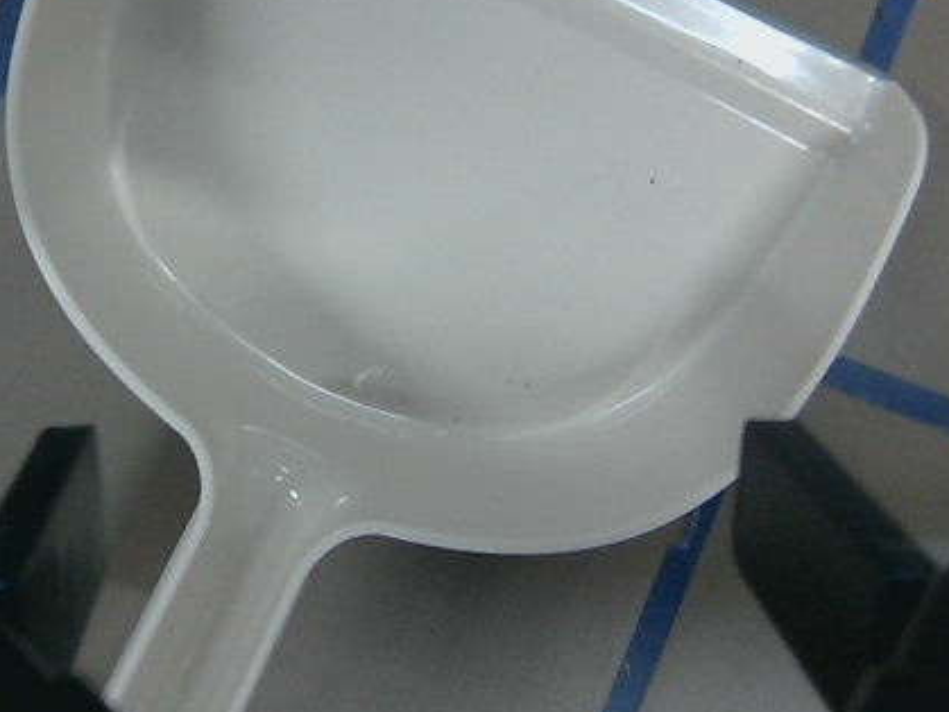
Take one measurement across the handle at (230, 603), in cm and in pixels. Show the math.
Physical size ~ 3.5 cm
Edge pixels: (167, 567), (277, 630)
Apparent size = sqrt((277 - 167)**2 + (630 - 567)**2) = 127 px
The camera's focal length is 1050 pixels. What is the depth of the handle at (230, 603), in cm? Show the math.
Depth = focal length * physical size / apparent size = 1050 * 3.5 / 127 = 28.9 cm
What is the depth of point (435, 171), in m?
0.304
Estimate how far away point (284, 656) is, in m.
0.305
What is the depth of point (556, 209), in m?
0.304
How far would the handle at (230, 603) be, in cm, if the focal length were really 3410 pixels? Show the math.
Depth = focal length * physical size / apparent size = 3410 * 3.5 / 127 = 94.0 cm
